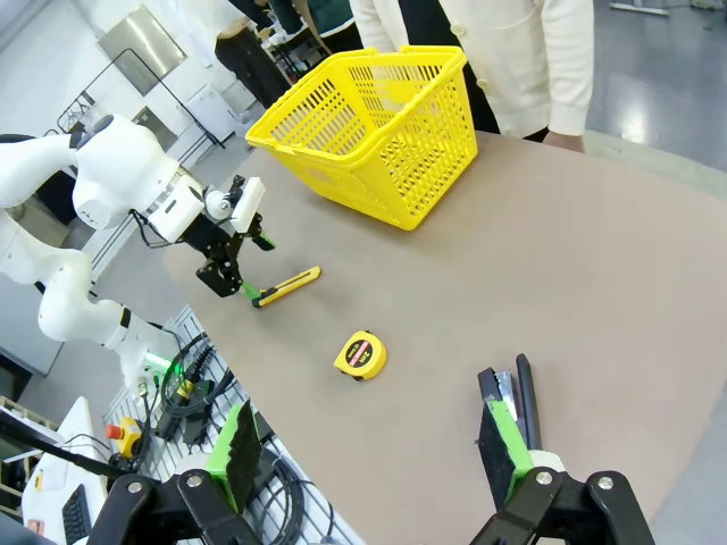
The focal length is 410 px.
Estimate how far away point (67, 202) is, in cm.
348.1
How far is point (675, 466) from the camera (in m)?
0.28
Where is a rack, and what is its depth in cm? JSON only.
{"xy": [328, 523], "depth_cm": 57.6}
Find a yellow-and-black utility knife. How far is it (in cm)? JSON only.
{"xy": [286, 287], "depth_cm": 69.1}
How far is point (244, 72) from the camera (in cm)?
194.2
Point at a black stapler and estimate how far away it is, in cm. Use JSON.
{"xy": [523, 402], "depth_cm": 37.8}
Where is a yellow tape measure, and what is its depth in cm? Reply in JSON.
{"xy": [360, 355], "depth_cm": 51.8}
